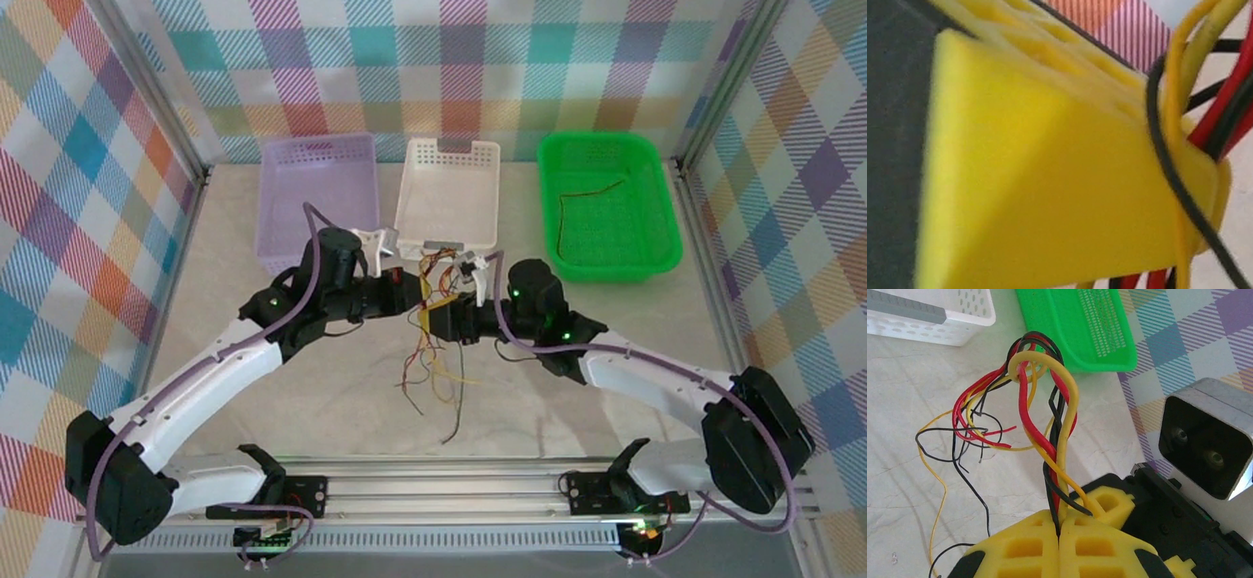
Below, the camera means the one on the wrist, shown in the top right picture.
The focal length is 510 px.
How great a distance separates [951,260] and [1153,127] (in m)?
0.030

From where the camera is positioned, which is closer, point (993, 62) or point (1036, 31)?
point (993, 62)

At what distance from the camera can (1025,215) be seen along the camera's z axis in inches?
2.38

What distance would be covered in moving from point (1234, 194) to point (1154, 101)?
35.8 centimetres

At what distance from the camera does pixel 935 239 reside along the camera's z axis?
0.060m

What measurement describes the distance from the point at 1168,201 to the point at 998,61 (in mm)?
28

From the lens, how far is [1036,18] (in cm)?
9.4

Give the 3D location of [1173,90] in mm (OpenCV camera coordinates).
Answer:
(17, -8, 74)

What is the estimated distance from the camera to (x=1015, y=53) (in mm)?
64

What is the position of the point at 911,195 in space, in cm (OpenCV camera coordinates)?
(-1.7, 0.6, 6.2)

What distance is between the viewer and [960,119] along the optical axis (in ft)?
0.188

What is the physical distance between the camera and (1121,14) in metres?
0.660

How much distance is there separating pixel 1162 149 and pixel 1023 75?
20mm

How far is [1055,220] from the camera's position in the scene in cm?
6.2

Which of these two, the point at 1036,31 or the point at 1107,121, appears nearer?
the point at 1107,121

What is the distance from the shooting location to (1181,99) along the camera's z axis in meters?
0.074

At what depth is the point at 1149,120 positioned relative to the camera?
6.7 centimetres

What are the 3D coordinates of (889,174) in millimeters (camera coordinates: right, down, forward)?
(-20, 4, 64)

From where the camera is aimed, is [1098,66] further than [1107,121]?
Yes

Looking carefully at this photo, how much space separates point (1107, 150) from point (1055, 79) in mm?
11
